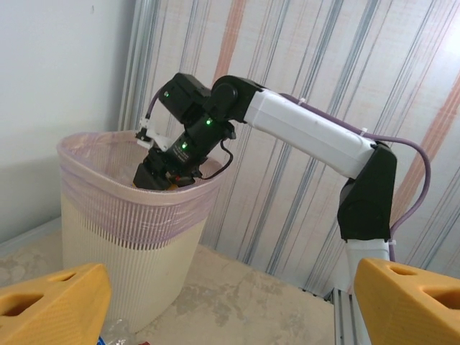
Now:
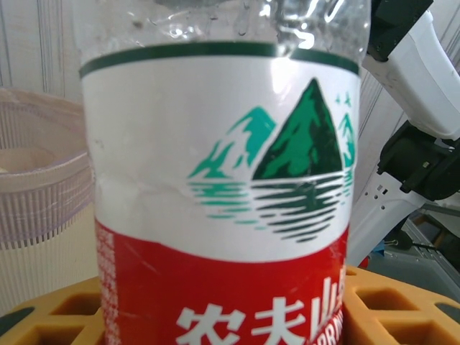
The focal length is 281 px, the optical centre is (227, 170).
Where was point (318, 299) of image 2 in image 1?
moved
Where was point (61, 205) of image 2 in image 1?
[173, 222]
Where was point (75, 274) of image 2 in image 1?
[164, 286]
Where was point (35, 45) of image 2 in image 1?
hidden
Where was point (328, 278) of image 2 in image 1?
moved
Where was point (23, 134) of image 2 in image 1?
hidden
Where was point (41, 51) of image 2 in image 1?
hidden
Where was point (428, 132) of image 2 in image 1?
out of view
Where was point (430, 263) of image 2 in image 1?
out of view
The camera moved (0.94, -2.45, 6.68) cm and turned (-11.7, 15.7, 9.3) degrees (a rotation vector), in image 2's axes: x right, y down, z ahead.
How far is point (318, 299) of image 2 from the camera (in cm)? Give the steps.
Same point in image 1: it moved, so can't triangulate
Depth by eye ≈ 5.1 cm
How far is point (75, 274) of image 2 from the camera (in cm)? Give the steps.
Same point in image 1: (164, 286)
Lens distortion: small
Corrected for the turn = (164, 286) rotated by (11.7, -15.7, -9.3) degrees = (100, 246)
Shift in y = 246 - 274 = -28 px
Pixels from centre = 246 - 170 = 76 px
Depth = (focal length · move down - pixels from centre · move ahead) / shift = (281 · (-2.45) - 76 · 6.68) / (-28) = (-688.45 - 507.68) / (-28) = -1196.13 / (-28) = 42.7 cm
